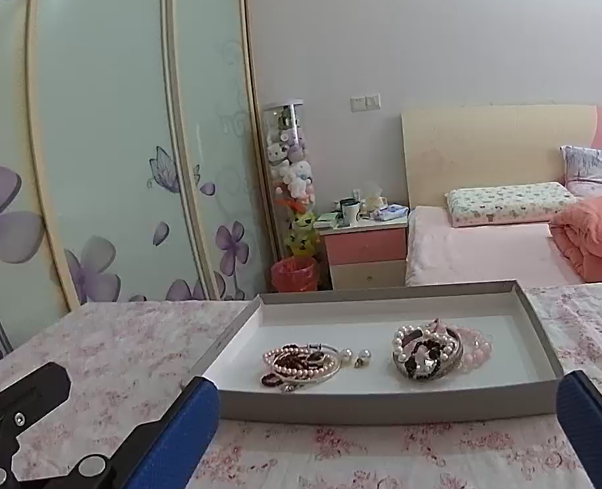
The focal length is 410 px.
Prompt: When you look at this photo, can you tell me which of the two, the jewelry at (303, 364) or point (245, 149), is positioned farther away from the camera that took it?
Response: Point (245, 149).

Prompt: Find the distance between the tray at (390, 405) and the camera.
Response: 0.28 m.

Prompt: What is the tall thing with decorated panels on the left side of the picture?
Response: a wardrobe with sliding doors

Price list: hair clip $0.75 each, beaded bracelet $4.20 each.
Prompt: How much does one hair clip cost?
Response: One hair clip costs $0.75.

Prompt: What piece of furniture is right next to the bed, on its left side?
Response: a nightstand

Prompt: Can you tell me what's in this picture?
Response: Two small piles of jewelry sit in a shallow grey-edged tray on a floral cloth, in a bedroom with a bed, a nightstand and flower-patterned wardrobe doors.

